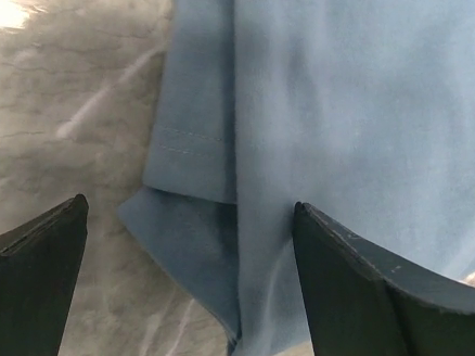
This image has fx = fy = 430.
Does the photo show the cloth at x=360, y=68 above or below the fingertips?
above
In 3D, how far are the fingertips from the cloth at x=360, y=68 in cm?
approximately 8.9 cm
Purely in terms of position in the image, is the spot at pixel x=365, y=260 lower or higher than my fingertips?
lower
